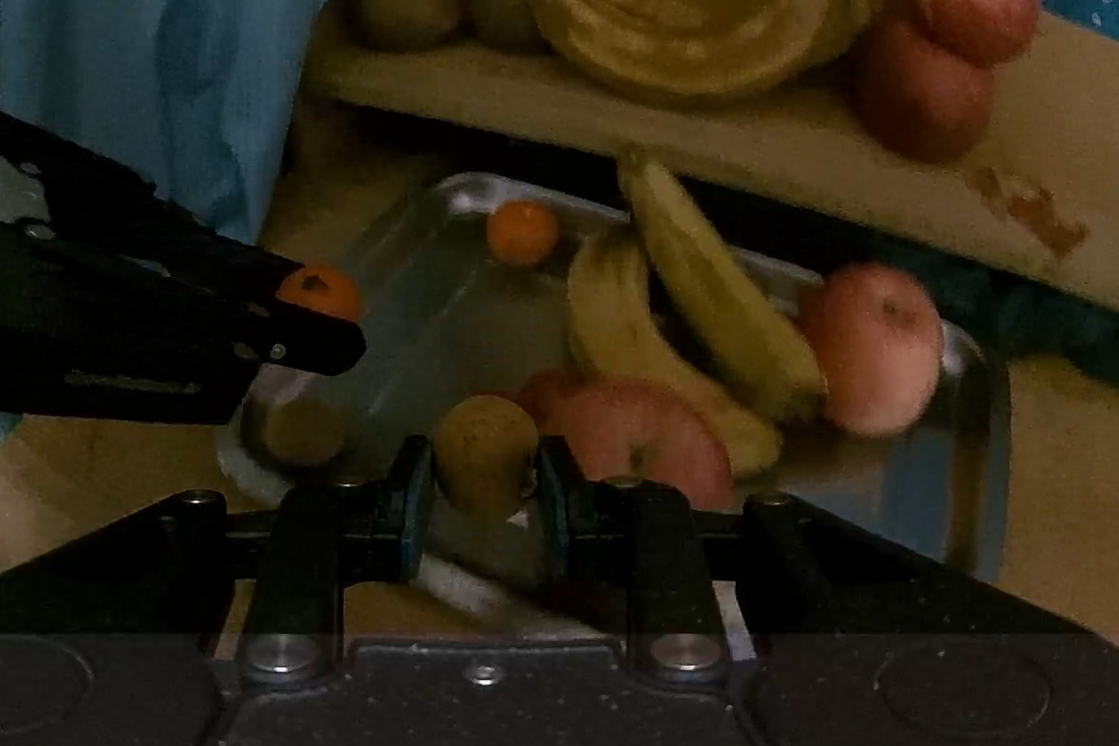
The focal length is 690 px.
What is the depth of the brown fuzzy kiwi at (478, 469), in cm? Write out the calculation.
Actual size ≈ 2.6 cm
Endpoints: (471, 518), (491, 395)
Apparent size = √((491 − 471)² + (518 − 395)²) = 125 px
Depth = focal length × actual size / apparent size = 690 × 2.6 / 125 = 14.4 cm
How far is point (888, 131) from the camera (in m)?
0.26
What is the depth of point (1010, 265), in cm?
22.3
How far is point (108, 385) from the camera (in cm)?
11.8
